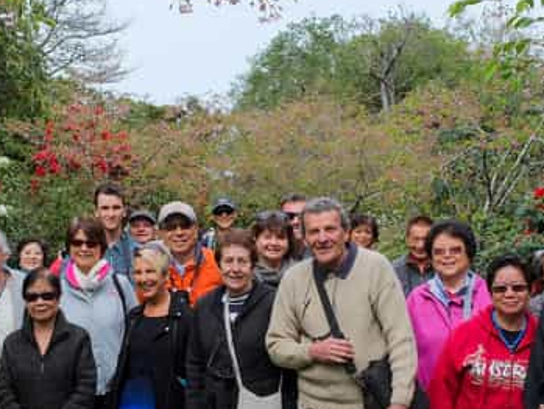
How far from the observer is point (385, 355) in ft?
12.9

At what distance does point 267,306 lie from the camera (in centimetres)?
428

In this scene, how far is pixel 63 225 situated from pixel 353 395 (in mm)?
9782

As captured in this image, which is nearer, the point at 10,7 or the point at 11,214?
the point at 10,7

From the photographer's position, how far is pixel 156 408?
4.41 m

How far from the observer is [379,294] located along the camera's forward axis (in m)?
3.94

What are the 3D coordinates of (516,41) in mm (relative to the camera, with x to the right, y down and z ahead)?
(1197, -797, 4350)

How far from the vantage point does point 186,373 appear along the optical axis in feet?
14.2

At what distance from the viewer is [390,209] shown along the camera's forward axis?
1501 centimetres

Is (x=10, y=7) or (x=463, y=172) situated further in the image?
(x=463, y=172)

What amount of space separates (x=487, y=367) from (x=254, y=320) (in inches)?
44.2

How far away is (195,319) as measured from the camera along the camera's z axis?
433 cm

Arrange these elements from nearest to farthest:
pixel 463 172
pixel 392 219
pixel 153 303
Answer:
1. pixel 153 303
2. pixel 463 172
3. pixel 392 219

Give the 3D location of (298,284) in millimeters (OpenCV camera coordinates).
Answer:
(121, 366, 4064)

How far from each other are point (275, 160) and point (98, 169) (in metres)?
3.76

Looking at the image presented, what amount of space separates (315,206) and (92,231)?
59.9 inches

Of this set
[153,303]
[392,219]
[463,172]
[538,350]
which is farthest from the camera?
[392,219]

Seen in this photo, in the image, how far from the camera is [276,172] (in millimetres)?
16814

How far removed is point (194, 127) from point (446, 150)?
6951 mm

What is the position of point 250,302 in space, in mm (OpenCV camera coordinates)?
(-103, 467, 4280)

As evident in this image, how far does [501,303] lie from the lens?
12.3ft

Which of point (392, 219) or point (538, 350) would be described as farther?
point (392, 219)

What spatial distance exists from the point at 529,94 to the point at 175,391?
5931mm
